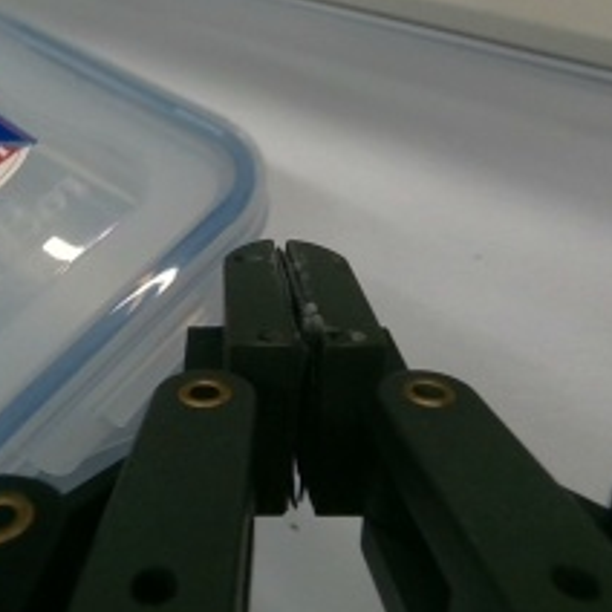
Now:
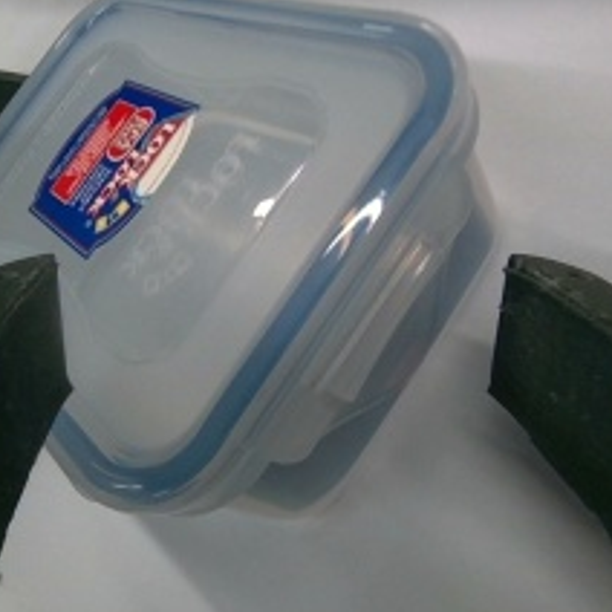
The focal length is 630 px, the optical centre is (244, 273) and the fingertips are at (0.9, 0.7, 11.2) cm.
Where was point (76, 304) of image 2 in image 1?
out of view
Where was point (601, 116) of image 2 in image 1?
[353, 239]
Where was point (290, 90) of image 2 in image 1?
[122, 152]
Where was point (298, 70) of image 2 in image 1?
[129, 139]
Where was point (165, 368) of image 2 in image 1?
out of view
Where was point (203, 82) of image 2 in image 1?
[44, 120]
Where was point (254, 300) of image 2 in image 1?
[52, 327]
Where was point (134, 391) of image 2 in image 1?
out of view
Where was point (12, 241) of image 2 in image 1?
out of view
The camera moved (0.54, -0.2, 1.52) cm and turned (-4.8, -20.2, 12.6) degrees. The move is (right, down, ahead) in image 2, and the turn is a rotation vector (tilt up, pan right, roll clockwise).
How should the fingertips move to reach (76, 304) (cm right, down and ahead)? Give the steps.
In image 1: out of view, so can't triangulate
Estimated depth ≈ 11.6 cm
Right of the camera = (x - centre x) · depth / focal length = (76 - 244) · 11.6 / 630 = -3.1 cm
Down from the camera = (y - centre y) · depth / focal length = (304 - 273) · 11.6 / 630 = 0.6 cm
From the fingertips = (right, down, depth) - fingertips = (-3.1, 0.6, 11.6) - (0.9, 0.7, 11.2) = (-4.0, -0.1, 0.4) cm
Would closing now pinch that exact spot? maybe
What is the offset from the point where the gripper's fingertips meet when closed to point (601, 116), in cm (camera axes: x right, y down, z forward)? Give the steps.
In image 1: (353, 239)
Lens distortion: small, but the shift is too small to rely on once the turn is undone
Estimated depth ≈ 12.8 cm
Right of the camera = (x - centre x) · depth / focal length = (601 - 244) · 12.8 / 630 = 7.3 cm
Down from the camera = (y - centre y) · depth / focal length = (116 - 273) · 12.8 / 630 = -3.2 cm
From the fingertips = (right, down, depth) - fingertips = (7.3, -3.2, 12.8) - (0.9, 0.7, 11.2) = (6.4, -3.9, 1.6) cm
Would closing now pinch that exact spot? no
